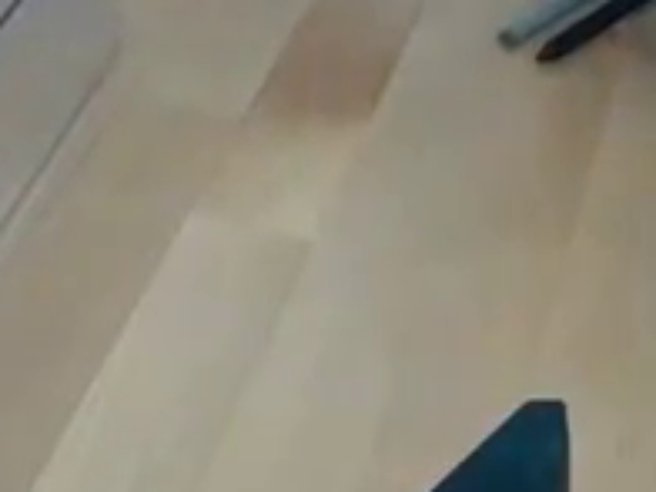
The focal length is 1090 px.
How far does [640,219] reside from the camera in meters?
0.431

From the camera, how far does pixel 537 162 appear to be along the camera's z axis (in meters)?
0.449

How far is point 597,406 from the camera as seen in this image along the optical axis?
0.375m

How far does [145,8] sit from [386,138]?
12.5 centimetres

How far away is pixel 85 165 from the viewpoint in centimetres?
43.8

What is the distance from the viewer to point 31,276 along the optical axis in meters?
0.405

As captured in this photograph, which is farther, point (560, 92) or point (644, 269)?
point (560, 92)

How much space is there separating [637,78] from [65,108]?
0.245 meters

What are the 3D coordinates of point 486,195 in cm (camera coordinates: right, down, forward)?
(6.5, -2.0, 43.6)

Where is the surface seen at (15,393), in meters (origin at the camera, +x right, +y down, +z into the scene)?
(-0.098, 0.048, 0.374)

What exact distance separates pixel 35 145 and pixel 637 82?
256 millimetres

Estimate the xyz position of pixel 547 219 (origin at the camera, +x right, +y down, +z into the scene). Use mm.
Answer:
(89, -11, 429)

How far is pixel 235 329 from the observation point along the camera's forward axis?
0.392 metres

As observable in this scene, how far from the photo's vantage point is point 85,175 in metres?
0.435

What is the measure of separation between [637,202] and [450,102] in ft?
0.302

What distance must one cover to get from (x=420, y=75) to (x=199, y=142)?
10.1cm

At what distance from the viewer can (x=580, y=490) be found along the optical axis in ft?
1.163

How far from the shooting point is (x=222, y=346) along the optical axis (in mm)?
388

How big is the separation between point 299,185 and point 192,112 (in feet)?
0.189
